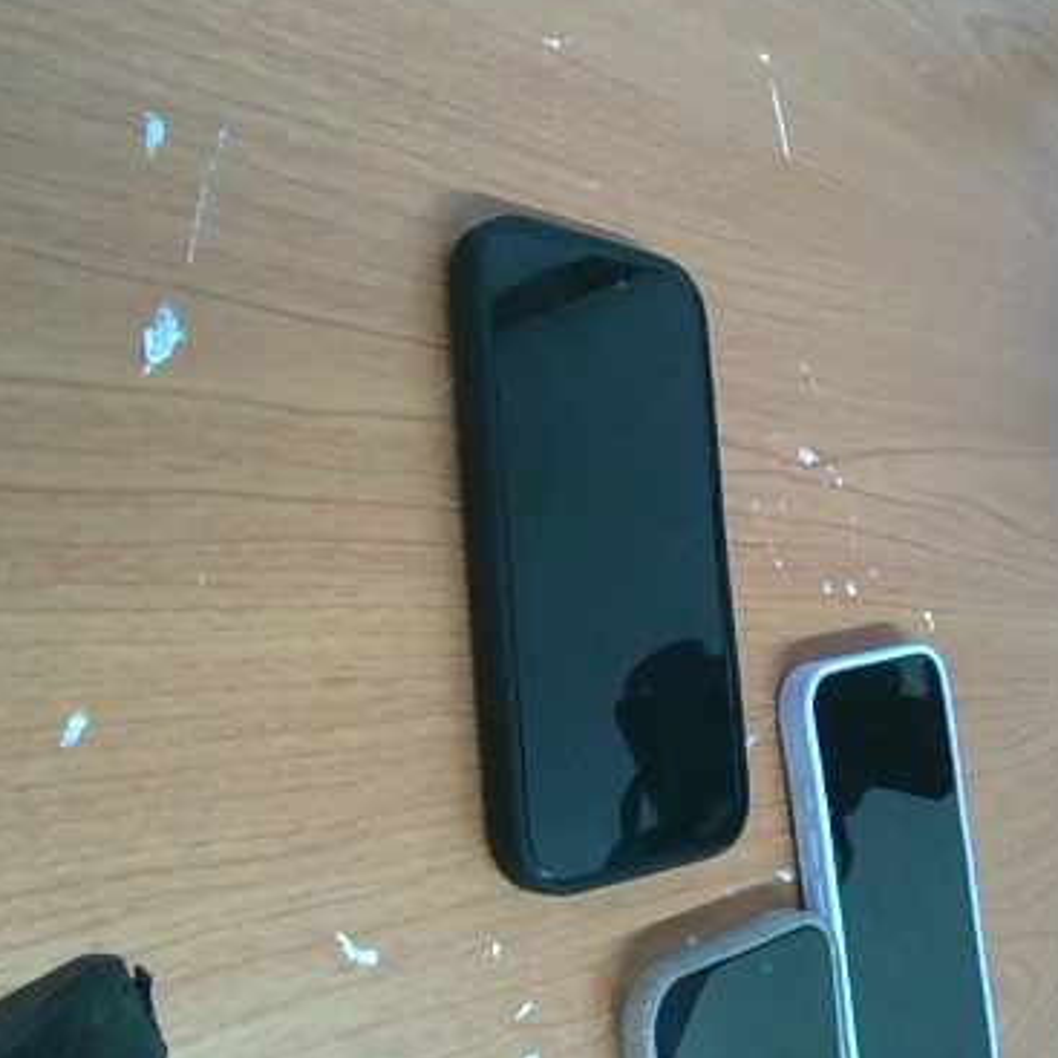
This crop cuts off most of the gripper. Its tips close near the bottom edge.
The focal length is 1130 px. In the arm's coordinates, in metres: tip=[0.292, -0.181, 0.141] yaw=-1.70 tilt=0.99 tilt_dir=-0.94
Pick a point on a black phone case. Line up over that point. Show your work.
Black phone case: at (471, 260)
Where the gripper would land: (90, 924)
Error right in the image ≈ 0.063 m
Error up in the image ≈ 0.136 m
Image right, in the arm's axes = (cos(yaw), sin(yaw)) = (cos(-1.70), sin(-1.70)) = (-0.129, -0.992)
Image up, in the arm's axes = (-sin(yaw), cos(yaw)) = (0.992, -0.129)
Move = error right * image right + error up * image up = 0.063 * (-0.129, -0.992) + 0.136 * (0.992, -0.129) = (0.127, -0.080) m
Goal = tip + move = (0.292, -0.181) + (0.127, -0.080) = (0.419, -0.261) m
Length of the move = sqrt(0.127^2 + (-0.080)^2) = 0.150 m
Lined up to begin with (within 0.02 m)? 0.150 >= 0.02, so no
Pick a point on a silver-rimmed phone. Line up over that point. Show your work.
Silver-rimmed phone: at (733, 1047)
Where the gripper would land: (90, 924)
Error right in the image ≈ 0.150 m
Error up in the image ≈ -0.040 m
Image right, in the arm's axes = (cos(yaw), sin(yaw)) = (cos(-1.70), sin(-1.70)) = (-0.129, -0.992)
Image up, in the arm's axes = (-sin(yaw), cos(yaw)) = (0.992, -0.129)
Move = error right * image right + error up * image up = 0.150 * (-0.129, -0.992) + (-0.040) * (0.992, -0.129) = (-0.059, -0.144) m
Goal = tip + move = (0.292, -0.181) + (-0.059, -0.144) = (0.233, -0.325) m
Length of the move = sqrt((-0.059)^2 + (-0.144)^2) = 0.156 m
Lined up to begin with (within 0.02 m)? 0.156 >= 0.02, so no
